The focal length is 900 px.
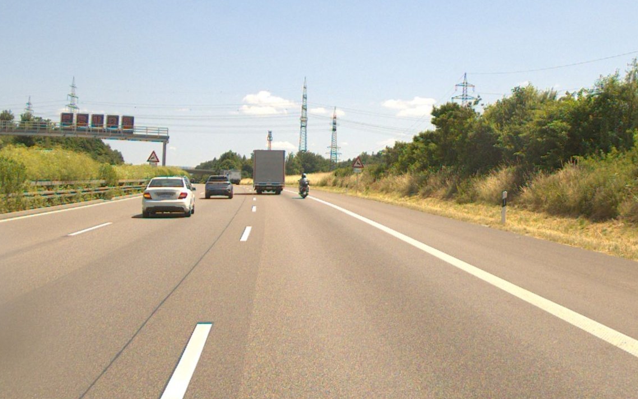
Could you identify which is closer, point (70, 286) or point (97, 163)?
point (70, 286)

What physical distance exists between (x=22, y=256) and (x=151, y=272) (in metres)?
4.30

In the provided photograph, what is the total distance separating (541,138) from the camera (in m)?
40.0

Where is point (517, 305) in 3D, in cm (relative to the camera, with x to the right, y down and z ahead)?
(239, 122, 1092)

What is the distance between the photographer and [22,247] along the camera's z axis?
1929 centimetres

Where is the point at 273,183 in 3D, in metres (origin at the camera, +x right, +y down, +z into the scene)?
(-3.67, -1.22, 72.82)

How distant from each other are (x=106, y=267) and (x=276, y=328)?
6.87 metres

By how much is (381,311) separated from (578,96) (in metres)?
29.3

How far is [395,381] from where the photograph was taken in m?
6.88

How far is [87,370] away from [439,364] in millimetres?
2831

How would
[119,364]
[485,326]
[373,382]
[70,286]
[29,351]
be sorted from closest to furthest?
[373,382] < [119,364] < [29,351] < [485,326] < [70,286]

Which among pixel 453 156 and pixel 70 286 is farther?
pixel 453 156

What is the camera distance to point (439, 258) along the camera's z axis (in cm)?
1724

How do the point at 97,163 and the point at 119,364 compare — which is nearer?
the point at 119,364

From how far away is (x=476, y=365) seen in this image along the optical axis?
7.57 meters

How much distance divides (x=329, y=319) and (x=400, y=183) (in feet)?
191

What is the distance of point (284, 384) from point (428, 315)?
12.6 feet

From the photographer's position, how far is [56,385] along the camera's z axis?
666cm

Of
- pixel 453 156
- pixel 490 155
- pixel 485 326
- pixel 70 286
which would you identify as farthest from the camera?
pixel 453 156

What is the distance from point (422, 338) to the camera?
8.71 meters

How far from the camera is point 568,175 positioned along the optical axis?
34835 mm

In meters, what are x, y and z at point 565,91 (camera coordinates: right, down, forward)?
(11.13, -4.64, 40.70)

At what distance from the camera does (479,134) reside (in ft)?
170
